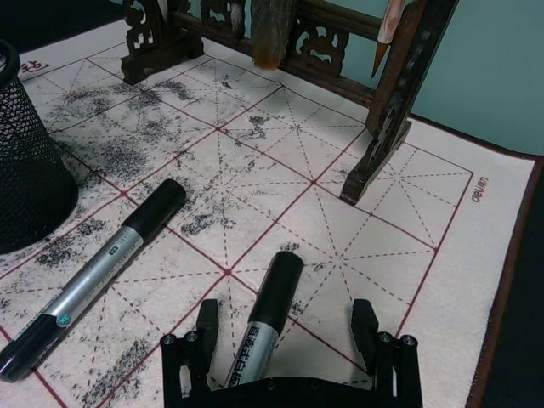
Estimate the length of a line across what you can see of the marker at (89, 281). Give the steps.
True size: about 1.6 cm
Edges: (78, 271), (100, 291)
Size in the image = sqrt((100 - 78)^2 + (291 - 271)^2) = 30 px
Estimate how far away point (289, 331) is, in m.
0.181
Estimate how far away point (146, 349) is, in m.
0.171
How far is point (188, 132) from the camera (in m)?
0.287
